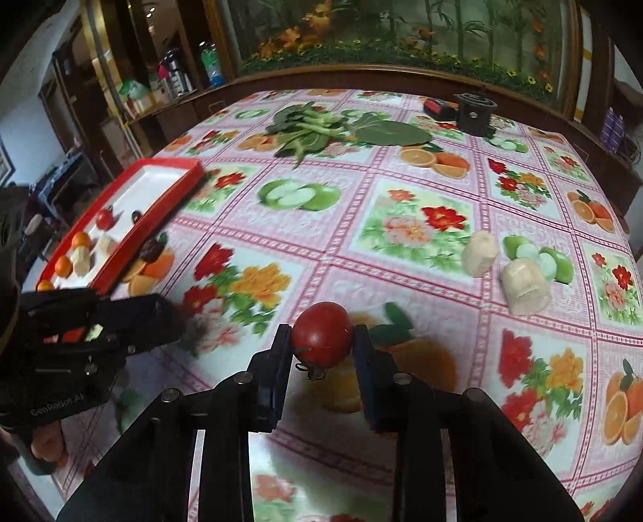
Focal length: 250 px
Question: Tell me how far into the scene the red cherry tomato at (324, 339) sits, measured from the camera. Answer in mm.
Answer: about 103 millimetres

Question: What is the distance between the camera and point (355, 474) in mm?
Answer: about 97 millimetres

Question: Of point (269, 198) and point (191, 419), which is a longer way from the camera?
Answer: point (269, 198)

